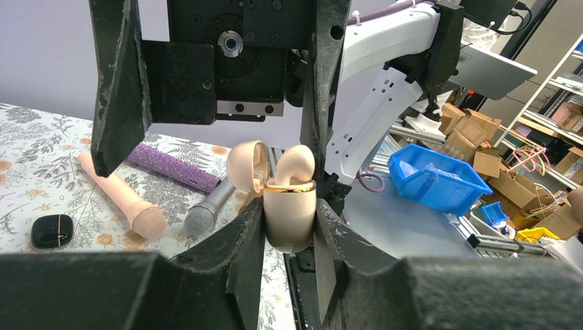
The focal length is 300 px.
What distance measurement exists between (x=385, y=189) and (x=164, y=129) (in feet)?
2.02

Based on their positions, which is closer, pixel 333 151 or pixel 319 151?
pixel 319 151

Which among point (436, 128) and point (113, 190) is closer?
point (113, 190)

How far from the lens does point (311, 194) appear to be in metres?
0.12

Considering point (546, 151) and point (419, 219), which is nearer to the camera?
point (419, 219)

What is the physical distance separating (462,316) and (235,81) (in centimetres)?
19.2

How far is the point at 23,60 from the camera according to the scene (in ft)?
2.00

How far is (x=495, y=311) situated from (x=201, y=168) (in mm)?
662

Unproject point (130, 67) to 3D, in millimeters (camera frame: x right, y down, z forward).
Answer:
(-79, -49, 143)

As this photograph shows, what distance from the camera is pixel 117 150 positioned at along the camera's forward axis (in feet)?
0.43

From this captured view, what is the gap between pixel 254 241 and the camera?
0.09m

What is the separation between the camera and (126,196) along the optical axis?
46.8 cm

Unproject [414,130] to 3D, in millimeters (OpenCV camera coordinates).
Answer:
(572, -177, 1381)

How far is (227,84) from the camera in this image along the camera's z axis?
0.652ft

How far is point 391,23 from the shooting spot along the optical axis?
0.35 metres

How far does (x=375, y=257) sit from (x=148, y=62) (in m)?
0.17

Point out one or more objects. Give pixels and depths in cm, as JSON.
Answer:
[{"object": "pink microphone", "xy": [117, 196], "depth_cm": 47.1}, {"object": "beige earbud", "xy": [295, 164], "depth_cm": 12.3}, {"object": "small glossy black case", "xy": [51, 230], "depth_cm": 39.5}, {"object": "beige oval charging case", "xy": [289, 223], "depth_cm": 11.8}]

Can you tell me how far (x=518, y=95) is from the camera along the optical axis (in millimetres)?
3916
